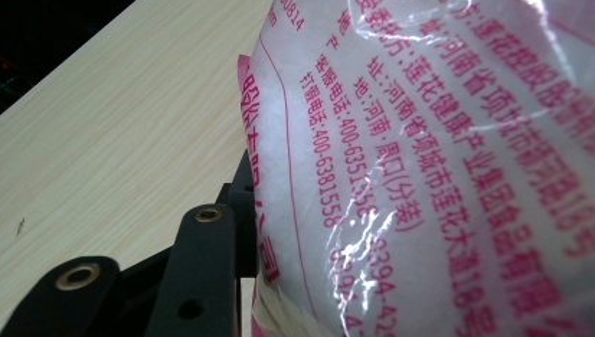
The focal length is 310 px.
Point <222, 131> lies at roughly 0.21 meters from the camera.
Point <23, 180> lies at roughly 0.28 meters from the camera.
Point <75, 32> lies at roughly 1.34 meters from the camera.
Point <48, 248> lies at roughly 0.22 meters from the camera.
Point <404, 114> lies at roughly 0.07 meters from the camera.
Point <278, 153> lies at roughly 0.08 meters from the camera.
